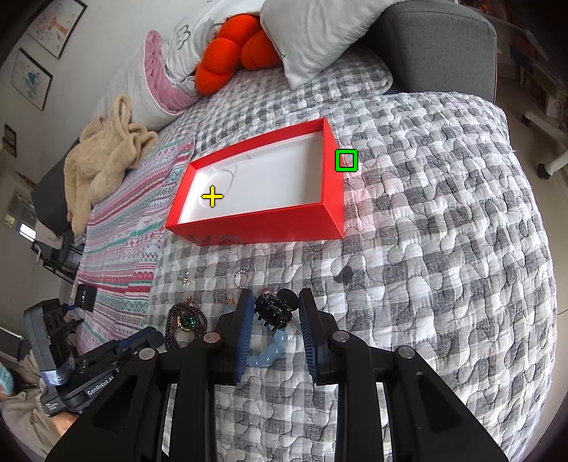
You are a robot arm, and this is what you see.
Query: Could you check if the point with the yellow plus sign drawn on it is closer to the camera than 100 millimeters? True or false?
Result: false
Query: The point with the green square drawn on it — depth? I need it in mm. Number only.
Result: 210
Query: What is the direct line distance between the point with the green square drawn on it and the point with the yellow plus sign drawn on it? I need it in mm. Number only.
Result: 153
